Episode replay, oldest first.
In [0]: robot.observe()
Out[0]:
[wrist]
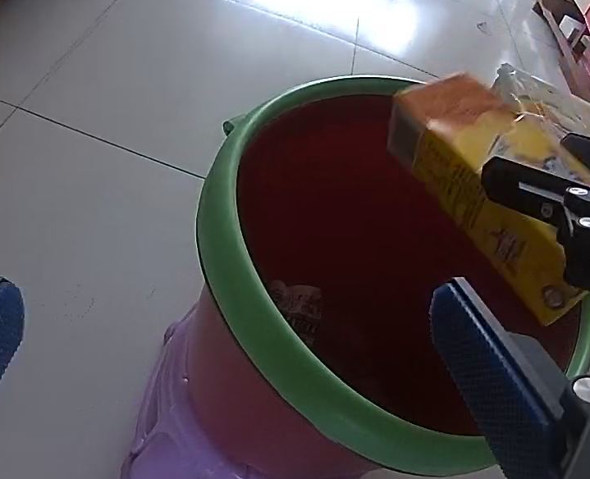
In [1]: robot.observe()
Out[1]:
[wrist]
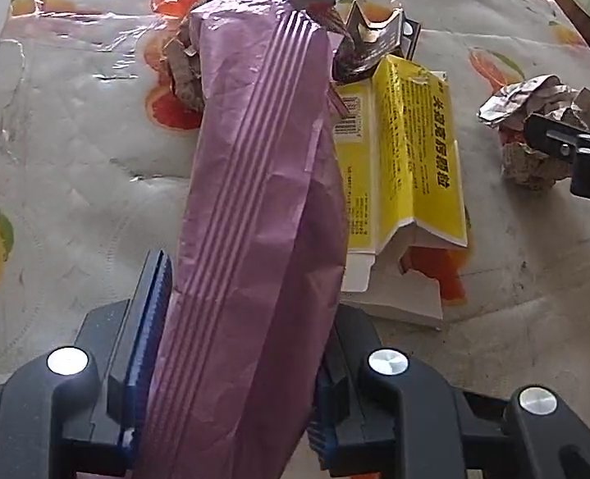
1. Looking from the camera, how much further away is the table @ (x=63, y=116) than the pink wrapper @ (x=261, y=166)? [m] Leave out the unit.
0.153
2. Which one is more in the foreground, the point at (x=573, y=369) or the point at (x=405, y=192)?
point at (x=405, y=192)
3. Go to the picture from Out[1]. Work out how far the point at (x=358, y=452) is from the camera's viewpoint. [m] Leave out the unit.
0.075
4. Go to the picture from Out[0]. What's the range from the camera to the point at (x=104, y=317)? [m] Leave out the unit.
0.644
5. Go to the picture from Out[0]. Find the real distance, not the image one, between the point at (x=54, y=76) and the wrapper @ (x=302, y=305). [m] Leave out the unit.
0.728
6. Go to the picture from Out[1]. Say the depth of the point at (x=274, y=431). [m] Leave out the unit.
0.088
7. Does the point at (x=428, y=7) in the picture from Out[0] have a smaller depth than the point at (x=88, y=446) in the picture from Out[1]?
no
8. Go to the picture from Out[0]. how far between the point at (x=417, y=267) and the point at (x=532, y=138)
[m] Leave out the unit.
0.179
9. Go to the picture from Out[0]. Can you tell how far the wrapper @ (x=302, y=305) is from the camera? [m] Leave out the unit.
0.397
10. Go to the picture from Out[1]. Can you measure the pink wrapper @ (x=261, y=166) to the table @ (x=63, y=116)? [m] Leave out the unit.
0.198
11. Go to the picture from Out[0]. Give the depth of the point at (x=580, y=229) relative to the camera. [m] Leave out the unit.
0.131
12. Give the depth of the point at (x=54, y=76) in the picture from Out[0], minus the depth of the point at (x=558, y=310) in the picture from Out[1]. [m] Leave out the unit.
0.568
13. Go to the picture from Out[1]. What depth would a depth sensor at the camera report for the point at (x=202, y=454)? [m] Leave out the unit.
0.081
